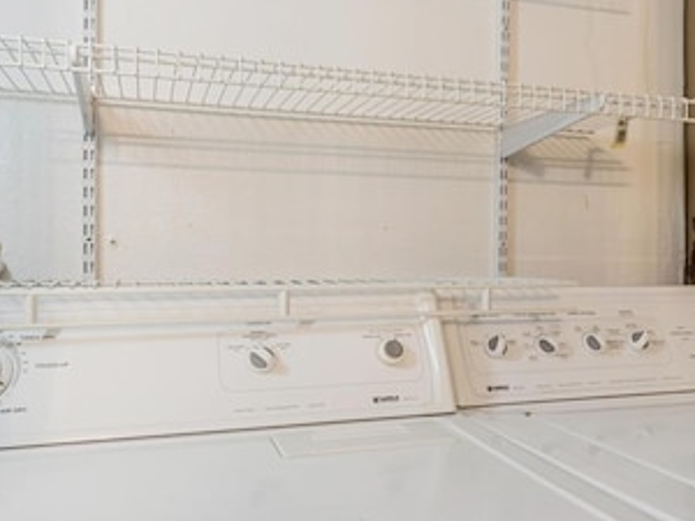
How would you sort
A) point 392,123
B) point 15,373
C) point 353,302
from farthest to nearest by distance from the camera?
point 392,123, point 353,302, point 15,373

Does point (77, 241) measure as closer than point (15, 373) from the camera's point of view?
No

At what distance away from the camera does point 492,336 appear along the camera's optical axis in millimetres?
1090

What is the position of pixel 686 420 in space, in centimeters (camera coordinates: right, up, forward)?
(54, -25, 99)

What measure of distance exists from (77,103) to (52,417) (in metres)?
0.59

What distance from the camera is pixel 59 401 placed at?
894 mm

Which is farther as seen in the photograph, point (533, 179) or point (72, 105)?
point (533, 179)

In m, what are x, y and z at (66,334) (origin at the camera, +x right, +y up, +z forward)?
(-0.40, -0.10, 0.92)

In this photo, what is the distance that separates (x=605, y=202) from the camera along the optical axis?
149cm

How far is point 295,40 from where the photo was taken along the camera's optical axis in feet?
4.23

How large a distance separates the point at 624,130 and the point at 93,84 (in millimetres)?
1163

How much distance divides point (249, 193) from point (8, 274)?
17.8 inches

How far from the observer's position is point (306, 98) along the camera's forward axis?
4.21 feet

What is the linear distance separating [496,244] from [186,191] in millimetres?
673

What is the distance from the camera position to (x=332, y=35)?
1.31 m

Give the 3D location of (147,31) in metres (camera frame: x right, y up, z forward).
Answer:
(-0.38, 0.44, 1.21)

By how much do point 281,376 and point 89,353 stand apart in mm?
276

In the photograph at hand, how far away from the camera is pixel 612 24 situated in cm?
149

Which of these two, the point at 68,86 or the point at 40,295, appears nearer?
the point at 40,295

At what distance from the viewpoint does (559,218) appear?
1.46 metres

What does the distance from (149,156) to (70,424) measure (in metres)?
0.54

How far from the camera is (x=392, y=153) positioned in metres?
1.36

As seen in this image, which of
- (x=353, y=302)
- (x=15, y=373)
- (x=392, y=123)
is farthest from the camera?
(x=392, y=123)
